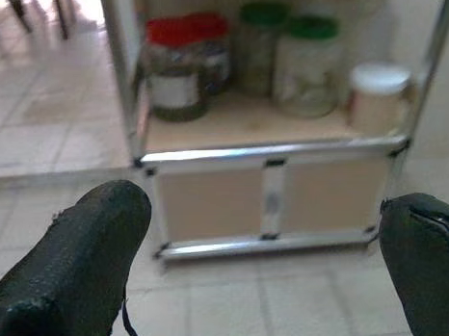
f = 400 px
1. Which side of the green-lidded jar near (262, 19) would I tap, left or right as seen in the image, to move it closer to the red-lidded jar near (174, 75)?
right
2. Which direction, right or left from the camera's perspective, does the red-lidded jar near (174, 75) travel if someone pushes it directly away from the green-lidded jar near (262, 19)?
left
